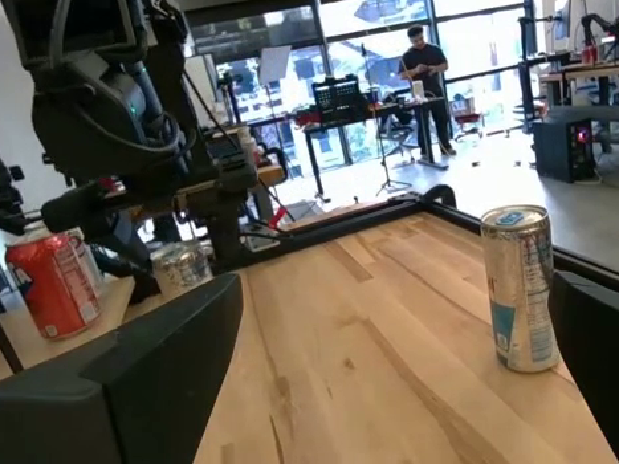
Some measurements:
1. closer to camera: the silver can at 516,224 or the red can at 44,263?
The silver can.
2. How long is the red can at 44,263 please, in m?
0.126 m.
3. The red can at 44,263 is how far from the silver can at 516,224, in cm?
49.5 cm.
